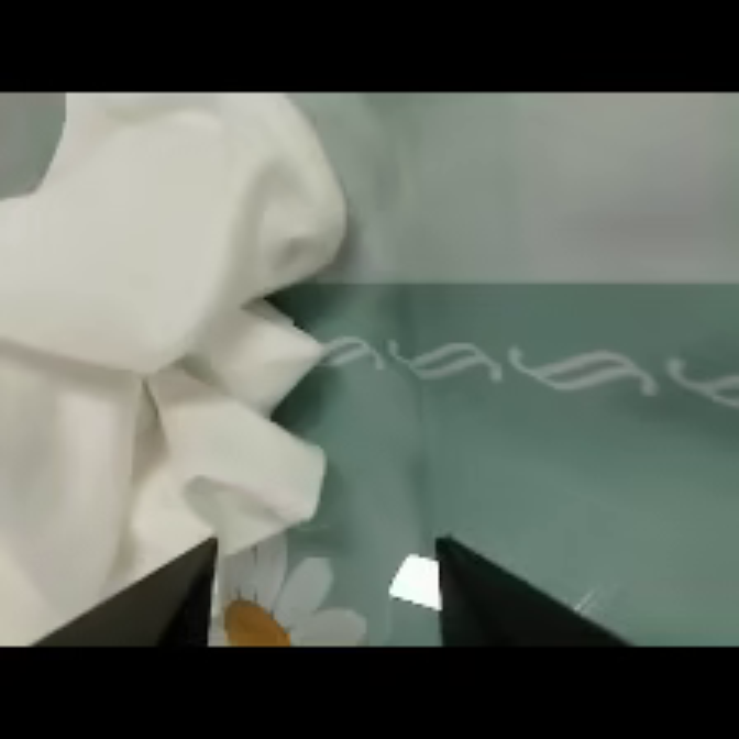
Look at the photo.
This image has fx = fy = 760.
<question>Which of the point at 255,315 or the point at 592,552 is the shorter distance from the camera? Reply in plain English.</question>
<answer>The point at 592,552 is in front.</answer>
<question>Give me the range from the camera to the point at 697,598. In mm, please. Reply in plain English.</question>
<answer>The point at 697,598 sits about 159 mm away.</answer>
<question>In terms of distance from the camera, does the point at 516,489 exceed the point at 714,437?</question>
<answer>Yes</answer>
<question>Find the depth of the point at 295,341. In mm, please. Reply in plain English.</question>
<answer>Depth: 211 mm.</answer>
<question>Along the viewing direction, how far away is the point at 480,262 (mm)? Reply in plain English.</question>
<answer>173 mm, roughly.</answer>
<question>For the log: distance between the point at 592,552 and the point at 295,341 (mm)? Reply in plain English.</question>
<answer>It comes to 94 mm.</answer>
